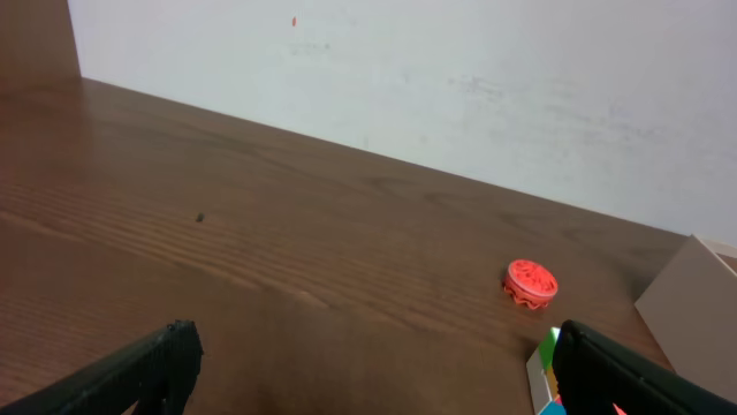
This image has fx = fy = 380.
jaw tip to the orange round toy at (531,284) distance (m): 0.33
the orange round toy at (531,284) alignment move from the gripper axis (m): right 0.16, down 0.16
